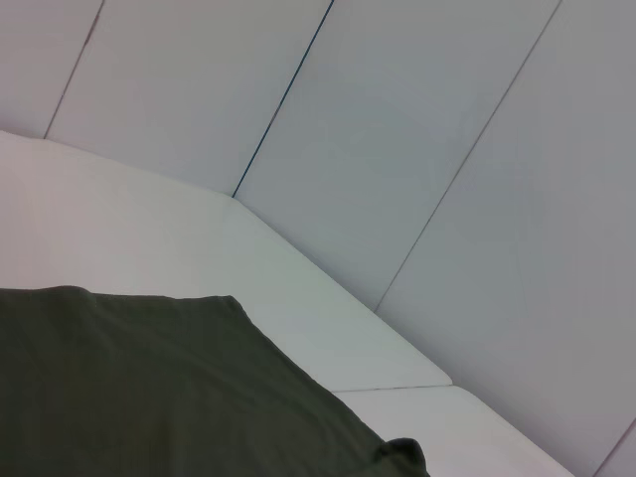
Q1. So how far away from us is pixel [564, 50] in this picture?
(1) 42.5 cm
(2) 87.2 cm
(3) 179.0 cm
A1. 2

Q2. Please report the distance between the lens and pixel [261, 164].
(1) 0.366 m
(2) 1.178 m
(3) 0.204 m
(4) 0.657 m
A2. 2

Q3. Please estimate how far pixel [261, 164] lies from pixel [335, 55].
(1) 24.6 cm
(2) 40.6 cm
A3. 1

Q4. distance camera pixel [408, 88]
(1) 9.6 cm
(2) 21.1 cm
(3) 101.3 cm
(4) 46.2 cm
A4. 3

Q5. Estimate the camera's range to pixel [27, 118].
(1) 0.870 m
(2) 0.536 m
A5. 1

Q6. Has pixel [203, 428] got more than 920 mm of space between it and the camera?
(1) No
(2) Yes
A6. 1

